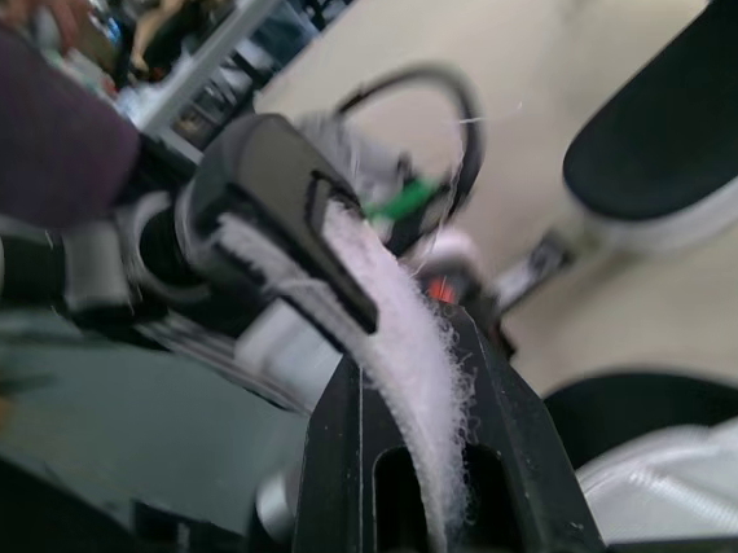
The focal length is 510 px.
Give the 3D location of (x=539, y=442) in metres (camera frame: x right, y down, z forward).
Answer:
(0.022, 0.021, 0.063)

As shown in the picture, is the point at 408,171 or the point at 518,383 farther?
the point at 408,171

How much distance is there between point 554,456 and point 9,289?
13.62 inches

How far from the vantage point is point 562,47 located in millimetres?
313

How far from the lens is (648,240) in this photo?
0.200 m

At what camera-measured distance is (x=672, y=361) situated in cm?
18.3

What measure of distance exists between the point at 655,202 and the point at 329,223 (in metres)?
0.173

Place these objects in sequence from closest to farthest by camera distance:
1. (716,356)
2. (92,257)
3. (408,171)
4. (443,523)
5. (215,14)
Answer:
(443,523) < (716,356) < (408,171) < (92,257) < (215,14)

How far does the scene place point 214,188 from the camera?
0.070 meters

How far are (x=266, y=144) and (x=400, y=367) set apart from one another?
0.039 meters

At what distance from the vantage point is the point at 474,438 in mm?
64

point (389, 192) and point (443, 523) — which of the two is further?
point (389, 192)

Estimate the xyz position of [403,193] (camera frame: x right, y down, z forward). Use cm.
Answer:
(1.4, -3.5, 21.3)

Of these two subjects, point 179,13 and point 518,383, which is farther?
point 179,13

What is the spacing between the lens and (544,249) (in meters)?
0.198

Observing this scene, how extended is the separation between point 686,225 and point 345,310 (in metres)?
0.178

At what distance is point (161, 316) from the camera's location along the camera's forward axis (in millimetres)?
318

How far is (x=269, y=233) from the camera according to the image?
7.0 cm

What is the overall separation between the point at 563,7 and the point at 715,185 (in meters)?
0.204

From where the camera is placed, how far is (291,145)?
3.30 inches

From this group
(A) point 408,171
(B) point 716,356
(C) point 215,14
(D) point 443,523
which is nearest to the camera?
(D) point 443,523

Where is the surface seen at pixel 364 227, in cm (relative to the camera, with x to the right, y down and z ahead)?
(-0.1, -0.8, 8.6)
